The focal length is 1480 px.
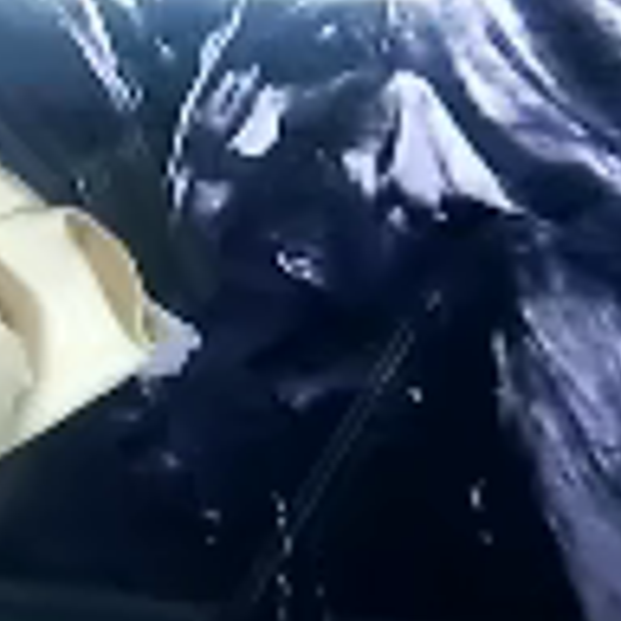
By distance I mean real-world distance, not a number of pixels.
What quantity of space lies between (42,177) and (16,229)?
1.3 centimetres

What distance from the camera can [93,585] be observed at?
1.119 feet

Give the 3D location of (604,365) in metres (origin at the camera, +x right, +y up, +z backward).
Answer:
(0.055, -0.011, -0.285)

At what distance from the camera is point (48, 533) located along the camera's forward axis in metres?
0.34

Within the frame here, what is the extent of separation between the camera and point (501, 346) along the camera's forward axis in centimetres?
29.0

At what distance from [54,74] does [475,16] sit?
83 mm

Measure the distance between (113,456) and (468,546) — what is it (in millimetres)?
81

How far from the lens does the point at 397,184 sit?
286 mm

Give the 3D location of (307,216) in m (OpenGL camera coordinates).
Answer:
(-0.001, 0.018, -0.294)

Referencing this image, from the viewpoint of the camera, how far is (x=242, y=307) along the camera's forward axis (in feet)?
1.00

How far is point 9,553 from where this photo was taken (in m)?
0.34

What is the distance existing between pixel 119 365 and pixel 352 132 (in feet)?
0.23

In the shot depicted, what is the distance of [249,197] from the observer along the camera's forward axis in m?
0.30

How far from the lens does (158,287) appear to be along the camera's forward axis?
1.013 ft

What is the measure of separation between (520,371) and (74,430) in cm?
10.1

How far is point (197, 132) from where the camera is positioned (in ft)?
0.97

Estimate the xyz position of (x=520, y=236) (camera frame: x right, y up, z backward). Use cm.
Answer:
(3.9, 1.3, -28.2)

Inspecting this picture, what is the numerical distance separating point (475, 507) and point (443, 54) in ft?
0.30
